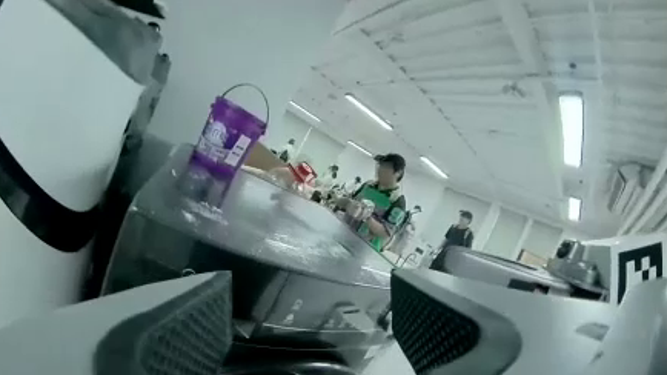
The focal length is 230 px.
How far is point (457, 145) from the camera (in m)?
3.830
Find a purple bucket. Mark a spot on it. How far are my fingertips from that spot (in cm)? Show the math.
Where the fingertips would meet: pixel (325, 265), depth ≈ 11.0 cm
Purple bucket: pixel (232, 129), depth ≈ 55.3 cm
Ahead = object depth - fingertip depth = 55.3 - 11.0 = 44.3 cm
Right of the fingertips ≈ -19.6 cm
Down from the fingertips ≈ -12.6 cm
Straight-line distance = √(ahead² + right² + down²) = √(44.3² + (-19.6)² + (-12.6)²) = 50.1 cm
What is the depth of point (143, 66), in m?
0.420
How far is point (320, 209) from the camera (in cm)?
81.0
